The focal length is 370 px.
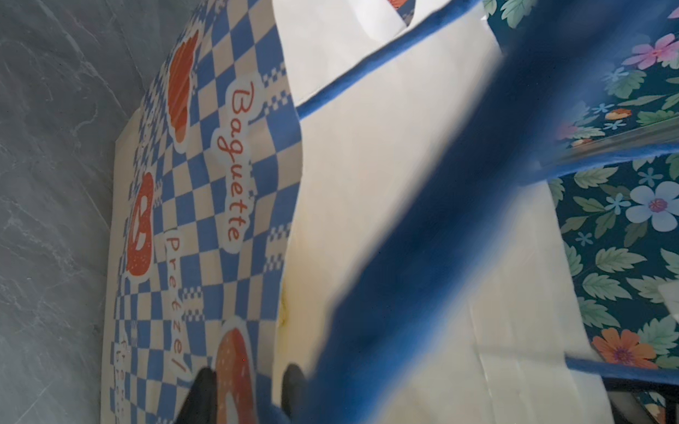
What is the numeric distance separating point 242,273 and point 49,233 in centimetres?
26.4

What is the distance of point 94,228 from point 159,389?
0.681 ft

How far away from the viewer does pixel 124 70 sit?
33.0 cm

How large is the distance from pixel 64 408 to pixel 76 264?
0.336ft

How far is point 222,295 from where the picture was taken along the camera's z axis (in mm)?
110

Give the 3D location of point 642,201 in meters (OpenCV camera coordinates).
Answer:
(0.563, -0.027, 0.863)

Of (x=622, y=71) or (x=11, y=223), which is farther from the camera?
(x=622, y=71)

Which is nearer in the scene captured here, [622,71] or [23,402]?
[23,402]

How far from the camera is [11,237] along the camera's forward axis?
242mm

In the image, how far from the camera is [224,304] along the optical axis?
0.108 metres

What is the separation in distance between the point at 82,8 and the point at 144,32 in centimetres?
6.5

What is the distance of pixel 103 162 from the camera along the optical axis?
0.300 m

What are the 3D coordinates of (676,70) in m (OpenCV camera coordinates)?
(0.524, -0.220, 0.714)

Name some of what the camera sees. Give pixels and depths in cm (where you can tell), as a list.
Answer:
- bag (201, 197): 12.7 cm
- cord (458, 186)

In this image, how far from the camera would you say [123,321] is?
0.637 feet

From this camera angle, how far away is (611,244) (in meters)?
0.883

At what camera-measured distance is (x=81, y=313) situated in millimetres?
270

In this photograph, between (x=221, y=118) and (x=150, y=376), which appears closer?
(x=221, y=118)
